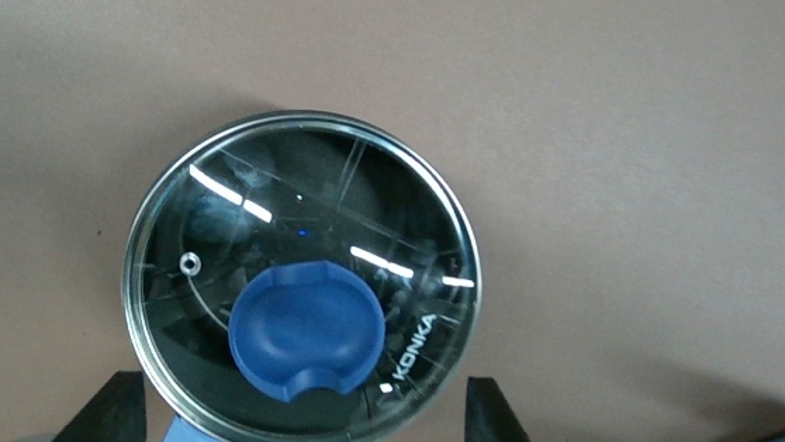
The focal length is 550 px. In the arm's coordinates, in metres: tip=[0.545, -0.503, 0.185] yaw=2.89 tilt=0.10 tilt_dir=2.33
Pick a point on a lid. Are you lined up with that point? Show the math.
Lid: at (303, 266)
Going straight down, the gripper lands at: (303, 341)
Error right in the picture ~ 0.000 m
Error up in the picture ~ 0.031 m
Picture right, in the arm's axes = (cos(yaw), sin(yaw)) = (cos(2.89), sin(2.89)) = (-0.969, 0.249)
Picture up, in the arm's axes = (-sin(yaw), cos(yaw)) = (-0.249, -0.969)
Move = error right * picture right + error up * picture up = 0.000 * (-0.969, 0.249) + 0.031 * (-0.249, -0.969) = (-0.008, -0.030) m
New position = tip + move = (0.545, -0.503) + (-0.008, -0.030) = (0.537, -0.533) m
Distance to move = sqrt((-0.008)**2 + (-0.030)**2) = 0.031 m
Lined up (within 0.02 m)? 0.031 >= 0.02, so no
